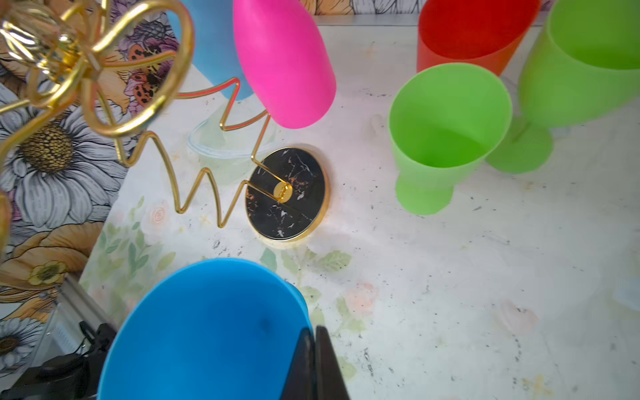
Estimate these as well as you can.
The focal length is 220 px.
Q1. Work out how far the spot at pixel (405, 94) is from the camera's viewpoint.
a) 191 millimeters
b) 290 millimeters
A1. a

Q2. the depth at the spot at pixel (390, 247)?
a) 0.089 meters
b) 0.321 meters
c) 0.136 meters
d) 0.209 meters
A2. b

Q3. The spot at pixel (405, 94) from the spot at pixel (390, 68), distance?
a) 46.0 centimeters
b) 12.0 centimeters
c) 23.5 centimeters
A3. c

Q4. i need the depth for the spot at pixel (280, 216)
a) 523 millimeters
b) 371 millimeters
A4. b

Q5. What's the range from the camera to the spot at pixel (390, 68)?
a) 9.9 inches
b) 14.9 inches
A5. b

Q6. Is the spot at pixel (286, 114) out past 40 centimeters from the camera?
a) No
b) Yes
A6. a

